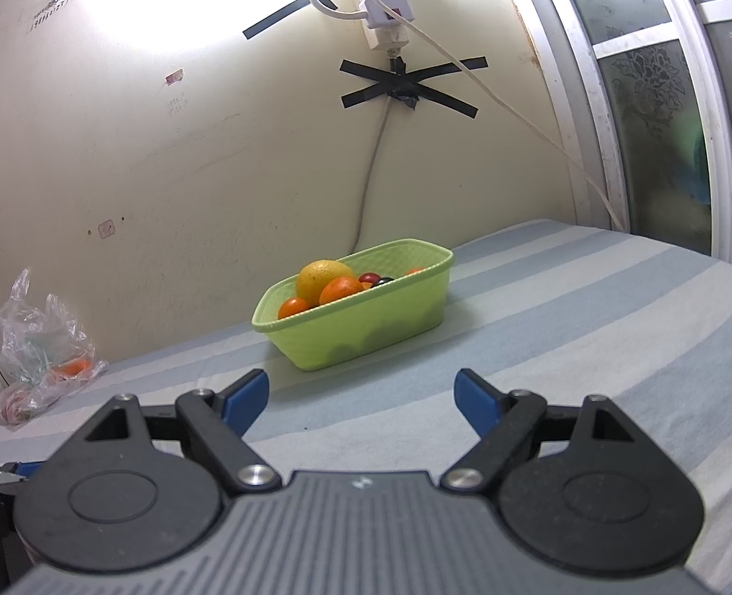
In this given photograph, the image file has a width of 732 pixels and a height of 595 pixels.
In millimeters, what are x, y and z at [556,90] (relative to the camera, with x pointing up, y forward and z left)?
(330, 436, -309)

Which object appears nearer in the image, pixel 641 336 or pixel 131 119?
pixel 641 336

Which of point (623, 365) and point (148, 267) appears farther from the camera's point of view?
point (148, 267)

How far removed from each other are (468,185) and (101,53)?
25.86 inches

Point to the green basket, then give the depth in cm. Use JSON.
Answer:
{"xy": [363, 328], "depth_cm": 26.6}

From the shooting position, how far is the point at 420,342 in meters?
0.271

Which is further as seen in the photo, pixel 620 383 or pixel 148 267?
pixel 148 267

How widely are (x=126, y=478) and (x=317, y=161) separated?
47.2 cm

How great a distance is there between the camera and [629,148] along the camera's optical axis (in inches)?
15.46

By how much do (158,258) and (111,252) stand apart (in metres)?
0.094

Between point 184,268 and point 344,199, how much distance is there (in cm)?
26.3

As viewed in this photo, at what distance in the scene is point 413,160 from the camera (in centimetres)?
47.6

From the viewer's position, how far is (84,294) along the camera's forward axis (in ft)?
1.549

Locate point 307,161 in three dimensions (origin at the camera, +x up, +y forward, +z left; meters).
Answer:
(0.189, 0.461, 0.081)

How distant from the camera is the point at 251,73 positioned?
16.10 inches

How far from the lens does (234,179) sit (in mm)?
456

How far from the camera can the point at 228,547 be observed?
3.8cm

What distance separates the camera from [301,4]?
379mm
